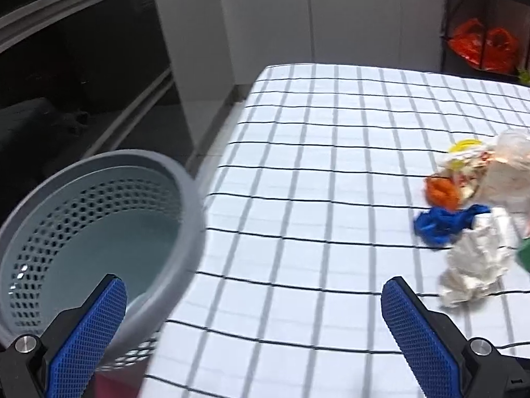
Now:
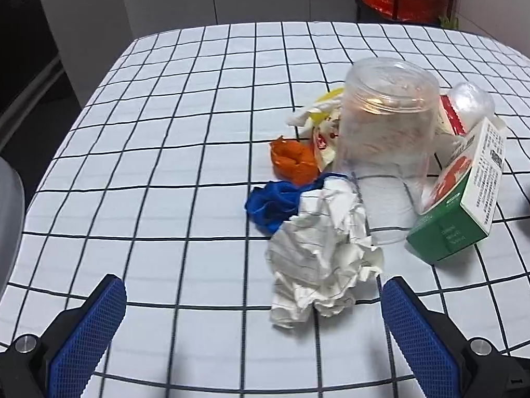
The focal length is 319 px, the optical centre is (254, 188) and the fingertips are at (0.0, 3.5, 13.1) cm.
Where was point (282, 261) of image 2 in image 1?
[460, 258]
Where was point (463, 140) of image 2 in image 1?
out of view
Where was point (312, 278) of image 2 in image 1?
[478, 269]
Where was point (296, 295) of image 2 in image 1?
[464, 282]
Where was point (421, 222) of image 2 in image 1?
[527, 243]
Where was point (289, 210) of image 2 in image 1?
[449, 228]
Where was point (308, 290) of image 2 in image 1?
[473, 278]
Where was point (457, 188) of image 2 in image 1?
out of view
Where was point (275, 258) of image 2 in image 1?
[456, 256]
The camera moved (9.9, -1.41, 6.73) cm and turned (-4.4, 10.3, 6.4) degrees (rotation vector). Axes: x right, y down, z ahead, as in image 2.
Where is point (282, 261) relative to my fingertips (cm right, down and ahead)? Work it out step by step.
In image 1: (460, 258)
Lens distortion: too large to triangulate
Estimated depth ≈ 14.4 cm
Right of the camera = (x − centre x) × depth / focal length = (282 − 254) × 14.4 / 319 = 1.3 cm
Down from the camera = (y − centre y) × depth / focal length = (261 − 188) × 14.4 / 319 = 3.3 cm
Offset = (right, down, depth) − fingertips = (1.3, 3.3, 14.4) − (0.0, 3.5, 13.1) = (1.3, -0.2, 1.3) cm
Between the fingers? maybe
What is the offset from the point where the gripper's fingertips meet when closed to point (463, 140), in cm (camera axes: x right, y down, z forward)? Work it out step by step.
In image 1: out of view, so can't triangulate
Estimated depth ≈ 18.2 cm
Right of the camera ≈ 14.2 cm
Down from the camera ≈ -3.3 cm
Offset = (right, down, depth) − fingertips = (14.2, -3.3, 18.2) − (0.0, 3.5, 13.1) = (14.2, -6.8, 5.1) cm
Between the fingers? no
